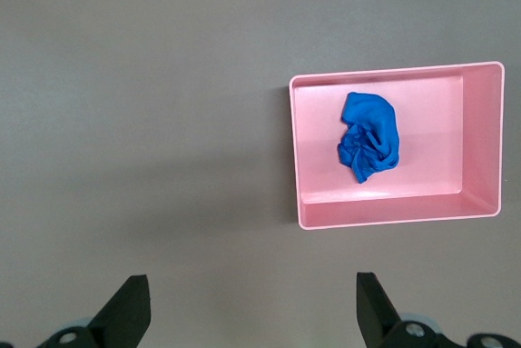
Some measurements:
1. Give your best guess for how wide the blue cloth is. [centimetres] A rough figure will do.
9
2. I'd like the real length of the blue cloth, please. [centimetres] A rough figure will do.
14
